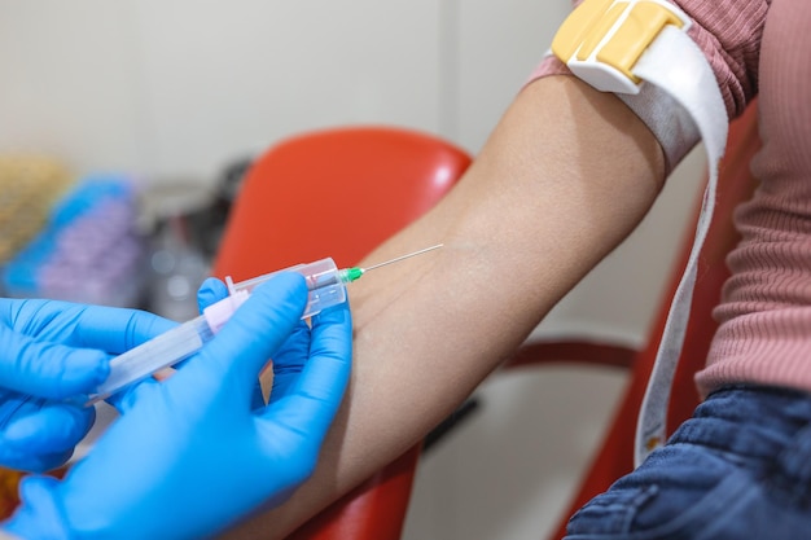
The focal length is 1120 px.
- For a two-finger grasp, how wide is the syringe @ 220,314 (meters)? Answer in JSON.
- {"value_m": 0.017}
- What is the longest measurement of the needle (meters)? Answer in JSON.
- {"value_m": 0.041}
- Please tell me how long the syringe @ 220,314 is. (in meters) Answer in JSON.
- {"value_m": 0.146}
